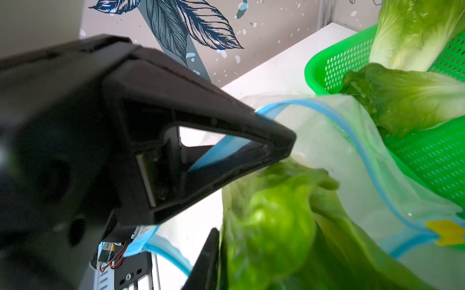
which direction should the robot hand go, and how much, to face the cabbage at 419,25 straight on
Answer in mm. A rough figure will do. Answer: Right by 292 mm; up by 129 mm.
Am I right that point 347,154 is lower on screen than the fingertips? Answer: No.
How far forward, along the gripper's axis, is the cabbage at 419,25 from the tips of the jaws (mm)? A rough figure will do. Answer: Around 248 mm.
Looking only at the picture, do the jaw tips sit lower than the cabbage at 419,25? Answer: Yes.
